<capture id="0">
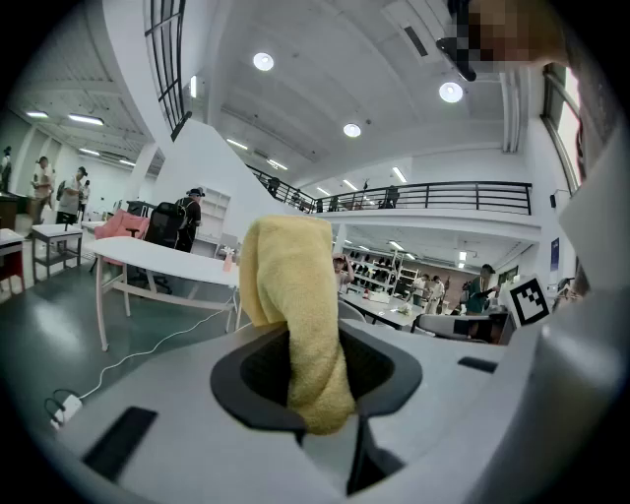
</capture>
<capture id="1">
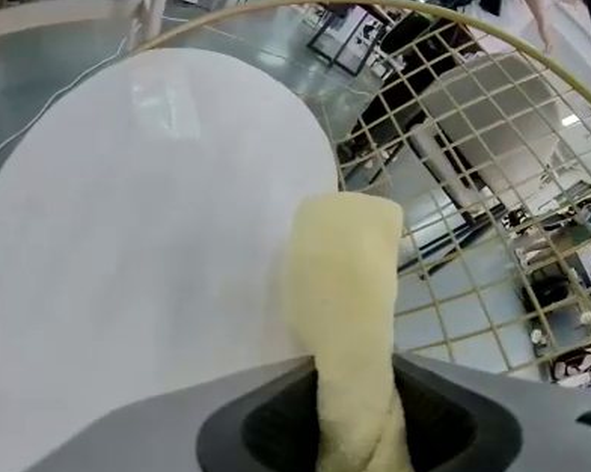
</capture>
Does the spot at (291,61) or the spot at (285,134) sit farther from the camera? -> the spot at (291,61)
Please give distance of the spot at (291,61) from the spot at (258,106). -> 1.95 m
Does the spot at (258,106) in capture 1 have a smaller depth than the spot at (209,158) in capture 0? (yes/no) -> yes
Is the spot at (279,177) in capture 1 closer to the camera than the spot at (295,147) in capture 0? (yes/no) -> yes
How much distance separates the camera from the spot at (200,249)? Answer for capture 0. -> 3.15 m
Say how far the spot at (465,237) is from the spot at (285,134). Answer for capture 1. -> 0.75 m
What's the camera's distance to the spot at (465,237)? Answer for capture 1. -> 0.66 m
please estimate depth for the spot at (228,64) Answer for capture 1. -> 0.24 m
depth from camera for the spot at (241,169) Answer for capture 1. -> 0.23 m
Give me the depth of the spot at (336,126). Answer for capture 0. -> 4.59 m
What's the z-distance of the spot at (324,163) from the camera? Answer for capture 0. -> 7.01 m
